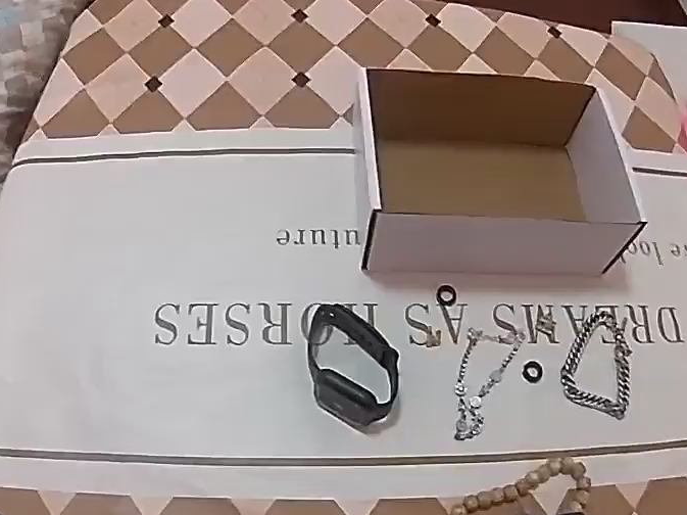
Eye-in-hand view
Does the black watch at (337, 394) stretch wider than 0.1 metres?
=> No.
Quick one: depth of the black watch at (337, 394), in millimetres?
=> 350 millimetres.
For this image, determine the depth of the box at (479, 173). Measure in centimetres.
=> 43.8 centimetres.
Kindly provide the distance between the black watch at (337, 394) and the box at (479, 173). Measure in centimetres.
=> 21.2 centimetres.
